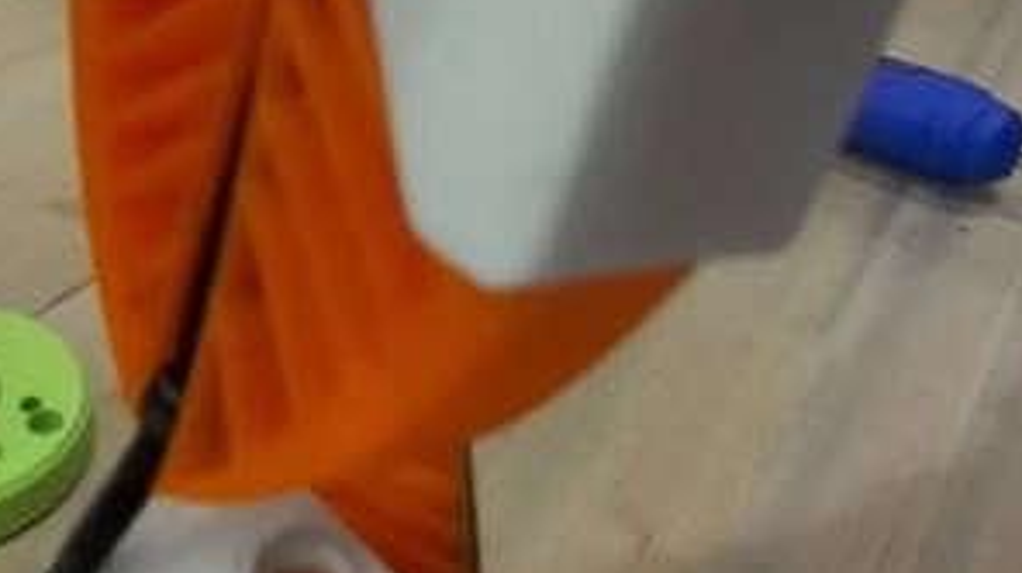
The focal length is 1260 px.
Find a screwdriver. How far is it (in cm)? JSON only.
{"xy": [940, 129], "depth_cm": 52.8}
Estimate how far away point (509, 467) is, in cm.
38.1
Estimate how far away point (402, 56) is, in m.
0.10
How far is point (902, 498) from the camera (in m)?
0.39
